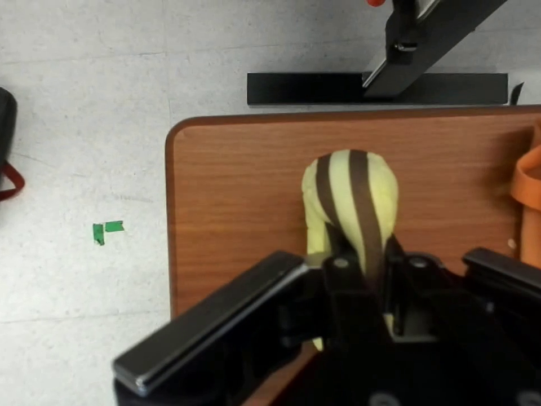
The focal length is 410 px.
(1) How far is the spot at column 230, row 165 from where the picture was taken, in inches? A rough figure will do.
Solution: 9 inches
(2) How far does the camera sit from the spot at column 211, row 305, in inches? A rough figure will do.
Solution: 4 inches
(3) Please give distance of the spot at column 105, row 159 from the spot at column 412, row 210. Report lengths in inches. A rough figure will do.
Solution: 35 inches
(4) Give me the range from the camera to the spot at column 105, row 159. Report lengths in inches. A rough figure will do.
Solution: 38 inches
